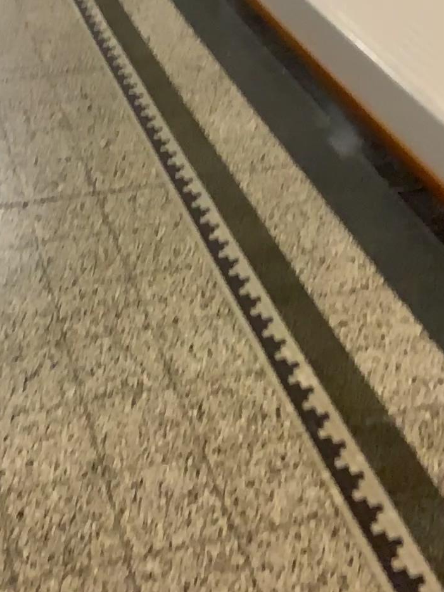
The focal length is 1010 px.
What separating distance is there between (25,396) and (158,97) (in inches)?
57.3

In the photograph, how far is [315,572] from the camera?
1855 millimetres

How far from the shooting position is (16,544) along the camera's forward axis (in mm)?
1860

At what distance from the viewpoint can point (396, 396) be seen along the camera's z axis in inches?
87.3

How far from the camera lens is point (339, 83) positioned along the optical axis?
3.37 metres

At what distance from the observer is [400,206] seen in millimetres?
2840

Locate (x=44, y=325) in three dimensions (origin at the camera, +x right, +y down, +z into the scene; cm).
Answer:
(-41, 7, 235)

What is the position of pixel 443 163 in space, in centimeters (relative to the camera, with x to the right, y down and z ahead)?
(60, -36, 277)

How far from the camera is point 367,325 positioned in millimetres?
2405

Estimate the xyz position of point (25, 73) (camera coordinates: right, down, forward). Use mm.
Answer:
(-681, -770, 3429)

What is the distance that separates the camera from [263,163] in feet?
9.78

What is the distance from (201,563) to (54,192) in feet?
4.27

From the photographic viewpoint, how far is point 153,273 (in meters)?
2.53

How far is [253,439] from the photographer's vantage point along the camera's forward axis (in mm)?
2098
